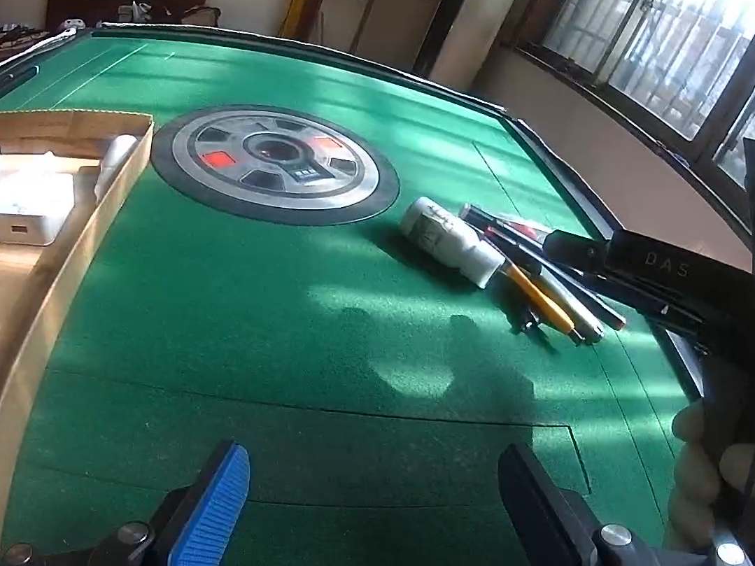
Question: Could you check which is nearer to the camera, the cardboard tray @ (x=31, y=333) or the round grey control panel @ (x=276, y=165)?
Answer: The cardboard tray.

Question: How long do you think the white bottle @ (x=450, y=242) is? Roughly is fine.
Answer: 8 centimeters.

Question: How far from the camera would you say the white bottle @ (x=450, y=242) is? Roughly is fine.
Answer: 30 centimeters.

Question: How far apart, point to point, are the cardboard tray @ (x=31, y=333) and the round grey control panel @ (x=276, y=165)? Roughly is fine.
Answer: 26 centimeters.

